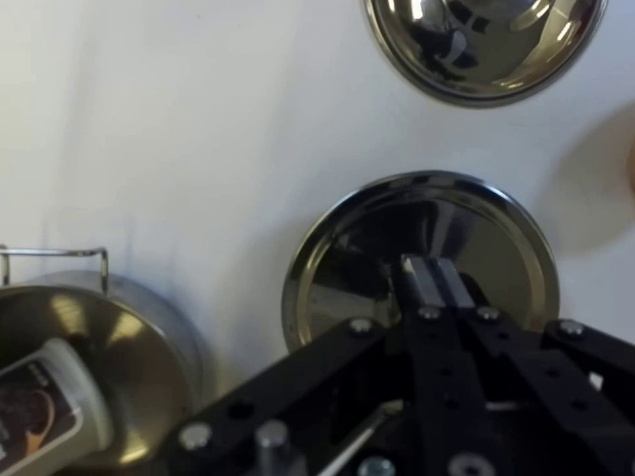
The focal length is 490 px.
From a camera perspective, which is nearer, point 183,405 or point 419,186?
point 419,186

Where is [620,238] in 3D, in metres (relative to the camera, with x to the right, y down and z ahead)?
(0.128, 0.000, 0.200)

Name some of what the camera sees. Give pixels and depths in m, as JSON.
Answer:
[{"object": "flat round steel lid", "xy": [499, 234], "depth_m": 0.176}]

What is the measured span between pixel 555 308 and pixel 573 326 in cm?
6.8

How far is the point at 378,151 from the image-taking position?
0.189m

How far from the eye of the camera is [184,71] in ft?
0.594

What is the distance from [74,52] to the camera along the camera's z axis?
0.178 metres

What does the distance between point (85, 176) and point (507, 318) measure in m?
0.157

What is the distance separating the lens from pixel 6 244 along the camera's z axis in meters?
0.192

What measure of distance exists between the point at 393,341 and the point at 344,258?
59 millimetres

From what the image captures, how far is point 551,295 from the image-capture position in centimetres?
18.0

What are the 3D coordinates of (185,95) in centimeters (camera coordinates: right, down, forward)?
(-4.9, -5.3, 18.3)

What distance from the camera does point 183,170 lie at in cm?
18.8

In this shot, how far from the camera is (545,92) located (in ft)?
0.613

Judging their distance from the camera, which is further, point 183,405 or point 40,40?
point 183,405

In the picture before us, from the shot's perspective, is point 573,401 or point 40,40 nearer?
point 573,401

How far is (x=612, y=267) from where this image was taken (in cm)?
20.3

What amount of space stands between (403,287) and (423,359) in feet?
0.179
